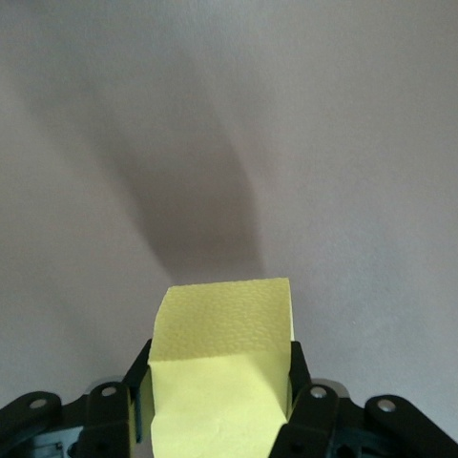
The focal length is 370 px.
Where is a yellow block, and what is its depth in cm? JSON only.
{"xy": [220, 341], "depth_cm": 13.6}
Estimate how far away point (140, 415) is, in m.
0.124
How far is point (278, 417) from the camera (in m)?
0.135
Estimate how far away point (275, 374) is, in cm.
13.0
